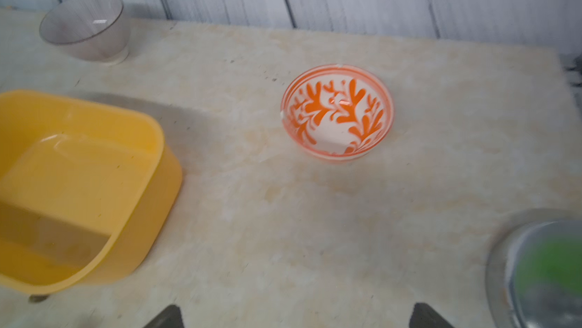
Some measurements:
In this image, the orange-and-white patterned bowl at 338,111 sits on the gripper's right.
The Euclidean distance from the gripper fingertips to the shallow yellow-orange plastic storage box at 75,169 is 33.8 centimeters.
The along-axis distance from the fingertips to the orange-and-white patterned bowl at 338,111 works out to 22.3 centimeters.
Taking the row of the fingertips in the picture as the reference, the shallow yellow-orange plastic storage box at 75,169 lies above it.
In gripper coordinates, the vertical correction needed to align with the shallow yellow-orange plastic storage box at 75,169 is 3.8 centimeters down.
